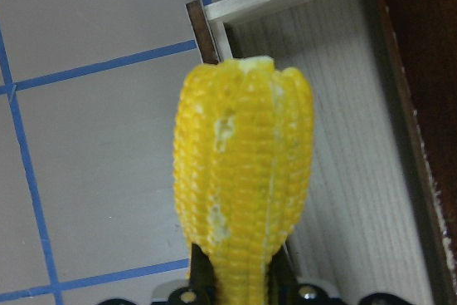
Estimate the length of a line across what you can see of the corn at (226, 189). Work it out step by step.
Actual span ≈ 4.5 cm
Opposite edges: (174, 189), (306, 189)
Apparent span = 306 − 174 = 132 px
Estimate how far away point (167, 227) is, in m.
0.435
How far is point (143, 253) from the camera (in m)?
0.437
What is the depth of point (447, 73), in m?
0.204
